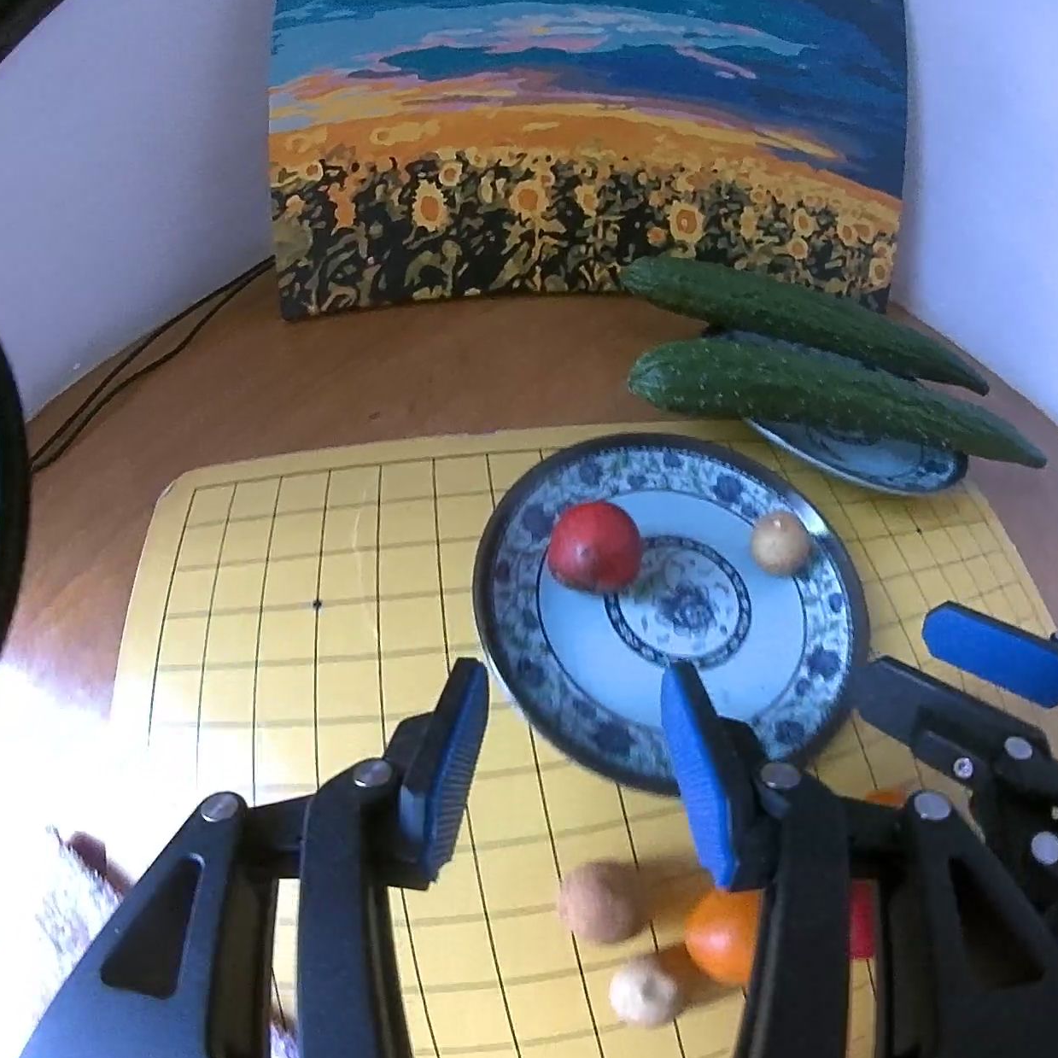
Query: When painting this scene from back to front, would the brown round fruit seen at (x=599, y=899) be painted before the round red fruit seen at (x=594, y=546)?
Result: no
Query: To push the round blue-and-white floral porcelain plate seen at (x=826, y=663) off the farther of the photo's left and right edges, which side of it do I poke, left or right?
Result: right
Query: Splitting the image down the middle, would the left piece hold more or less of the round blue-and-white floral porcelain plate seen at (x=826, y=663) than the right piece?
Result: less
